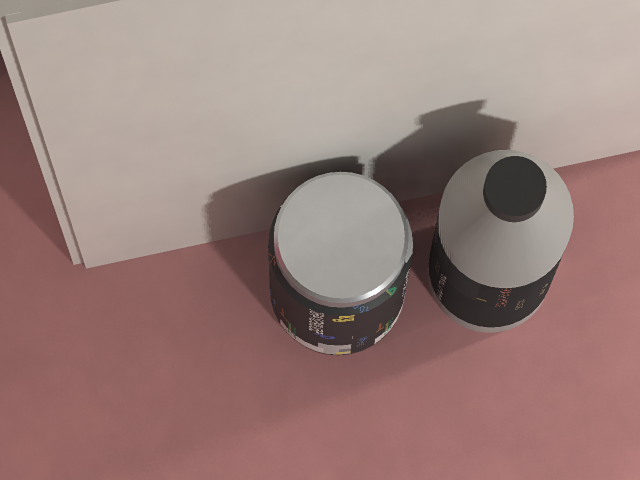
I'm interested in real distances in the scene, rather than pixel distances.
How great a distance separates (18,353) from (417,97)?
308 mm

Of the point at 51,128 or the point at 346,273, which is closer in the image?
the point at 51,128

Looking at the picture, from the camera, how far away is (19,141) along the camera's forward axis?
1.600 m

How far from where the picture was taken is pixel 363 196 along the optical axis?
145.8cm

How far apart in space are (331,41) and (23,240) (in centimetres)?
37.2

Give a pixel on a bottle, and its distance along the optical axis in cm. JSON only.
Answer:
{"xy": [498, 240], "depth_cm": 142.4}

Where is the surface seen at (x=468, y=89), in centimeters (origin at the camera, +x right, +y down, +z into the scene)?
(7.2, -7.3, 139.7)

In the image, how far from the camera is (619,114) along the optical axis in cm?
151.3

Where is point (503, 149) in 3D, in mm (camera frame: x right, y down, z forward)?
(97, -48, 1531)

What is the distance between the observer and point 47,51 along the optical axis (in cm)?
119.1

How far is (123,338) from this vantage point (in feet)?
5.171

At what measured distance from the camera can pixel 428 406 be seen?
1.569 metres

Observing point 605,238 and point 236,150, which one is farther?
point 605,238

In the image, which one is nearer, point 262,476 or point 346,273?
point 346,273

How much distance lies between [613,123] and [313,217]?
0.182 metres

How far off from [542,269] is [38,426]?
0.301 m

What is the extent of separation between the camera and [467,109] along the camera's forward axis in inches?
56.43

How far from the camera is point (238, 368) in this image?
1.573m
